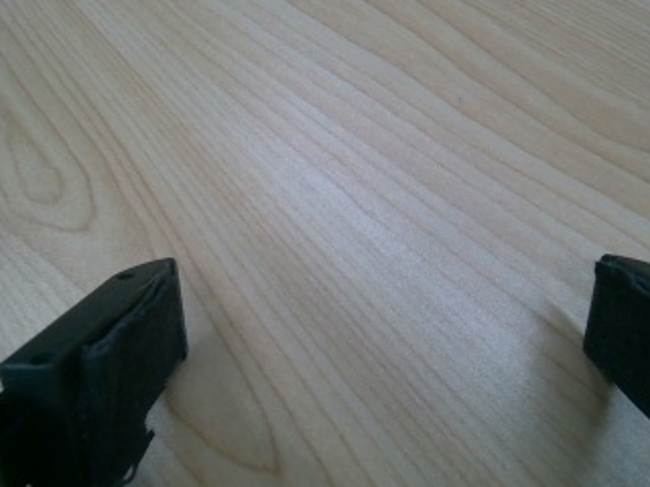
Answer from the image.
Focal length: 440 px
true distance point (431, 187) to point (563, 37) - 0.079m
greater camera distance (point (431, 187), point (612, 35)) - point (612, 35)
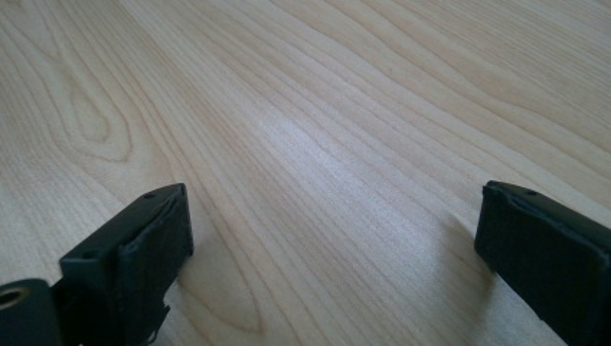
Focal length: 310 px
true distance point (600, 97) to point (186, 287) - 0.172m
greater camera distance (point (389, 33), point (394, 189)) - point (389, 33)
